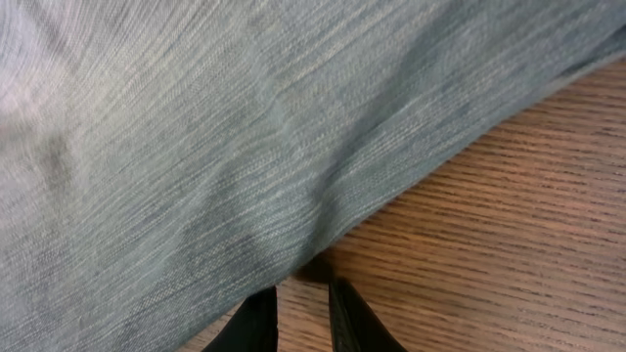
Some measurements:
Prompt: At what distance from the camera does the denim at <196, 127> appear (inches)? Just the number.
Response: 4.3

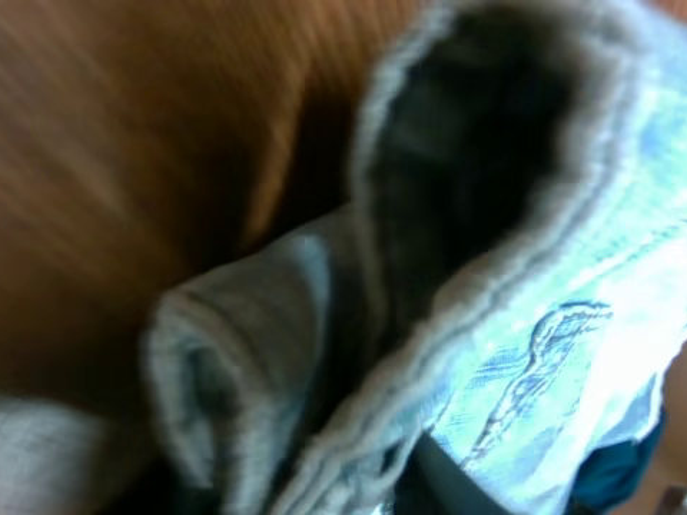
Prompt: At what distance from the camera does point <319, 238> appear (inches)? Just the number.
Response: 3.0

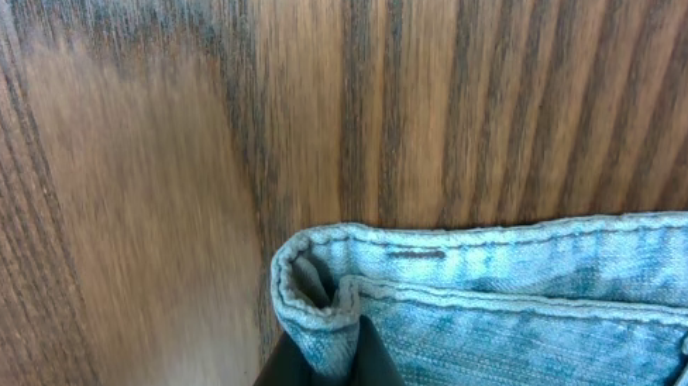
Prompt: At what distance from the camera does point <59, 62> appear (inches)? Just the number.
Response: 3.2

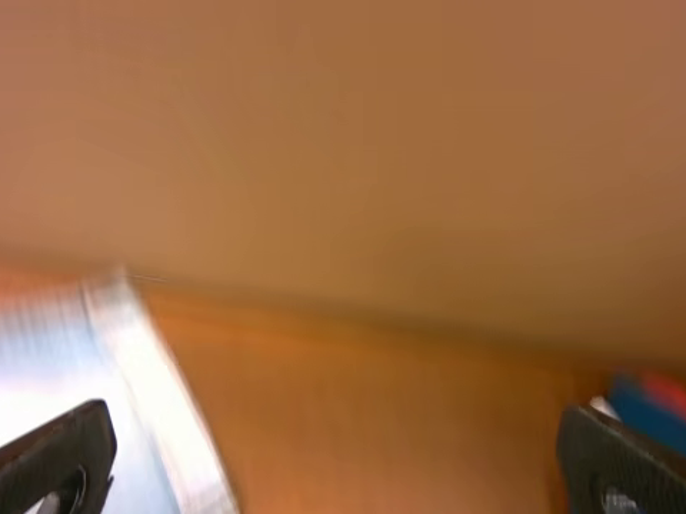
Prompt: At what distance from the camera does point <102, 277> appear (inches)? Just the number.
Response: 14.5

